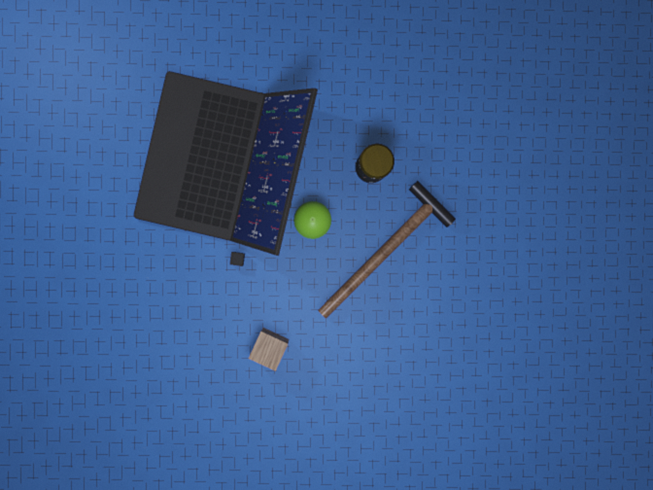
**Question:** Checking: how far is the laptop located at (224, 160) from my camera right now? A rough figure will do. Don't use digits.
**Answer:** one hundred thirty-two centimetres

**Question:** What's the length of the vector from the hammer located at (391, 245) to the block located at (269, 349)? A rough figure will do. Don't use digits.
**Answer:** thirty-two centimetres

**Question:** Less than 50 centimetres from the camera: is that where the block located at (269, 349) is? Reply YES or NO.
**Answer:** NO

**Question:** From this vantage point, how far off is the can located at (374, 163)? A rough figure will do. Don't use digits.
**Answer:** one hundred twenty-one centimetres

